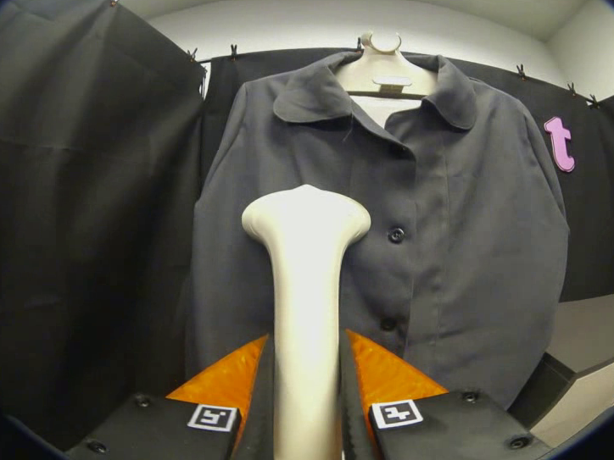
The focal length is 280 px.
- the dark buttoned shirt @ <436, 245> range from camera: 25.3 cm.
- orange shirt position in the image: Orange shirt not visible.
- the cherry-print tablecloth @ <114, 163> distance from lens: Cherry-print tablecloth not visible.
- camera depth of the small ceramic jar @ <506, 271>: Not in the image.
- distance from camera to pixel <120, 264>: 62.5 cm.
